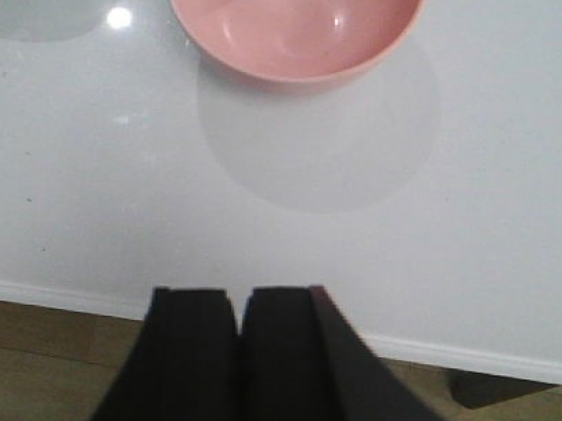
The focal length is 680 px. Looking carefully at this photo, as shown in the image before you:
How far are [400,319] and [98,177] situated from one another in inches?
6.82

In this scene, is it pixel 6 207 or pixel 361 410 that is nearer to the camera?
pixel 361 410

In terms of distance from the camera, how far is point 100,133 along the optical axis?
14.60 inches

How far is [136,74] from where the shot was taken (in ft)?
1.258

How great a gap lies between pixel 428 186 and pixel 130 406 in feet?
1.014

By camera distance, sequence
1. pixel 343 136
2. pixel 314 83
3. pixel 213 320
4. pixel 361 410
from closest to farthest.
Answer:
pixel 361 410 < pixel 213 320 < pixel 314 83 < pixel 343 136

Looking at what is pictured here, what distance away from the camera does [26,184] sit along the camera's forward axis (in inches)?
14.11

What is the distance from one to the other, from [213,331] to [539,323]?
0.962 feet

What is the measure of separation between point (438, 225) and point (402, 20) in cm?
10.8

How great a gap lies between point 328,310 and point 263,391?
2.0cm

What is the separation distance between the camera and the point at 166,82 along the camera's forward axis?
0.383m

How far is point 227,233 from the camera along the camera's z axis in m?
0.358

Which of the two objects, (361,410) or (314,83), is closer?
(361,410)

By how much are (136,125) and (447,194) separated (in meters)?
0.173

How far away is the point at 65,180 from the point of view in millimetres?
361

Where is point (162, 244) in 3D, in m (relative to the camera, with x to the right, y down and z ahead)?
(-0.062, 0.018, 0.354)

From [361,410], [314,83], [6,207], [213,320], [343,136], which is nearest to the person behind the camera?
[361,410]

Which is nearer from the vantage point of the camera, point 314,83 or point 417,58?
point 314,83

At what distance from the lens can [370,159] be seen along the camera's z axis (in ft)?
1.234

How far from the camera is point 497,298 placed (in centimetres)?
35.8

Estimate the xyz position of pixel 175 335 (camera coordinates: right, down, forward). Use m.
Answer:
(-0.015, 0.018, 0.097)

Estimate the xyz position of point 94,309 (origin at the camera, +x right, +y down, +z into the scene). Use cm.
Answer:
(-9.4, 5.0, 34.4)

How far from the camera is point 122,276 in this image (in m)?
0.348
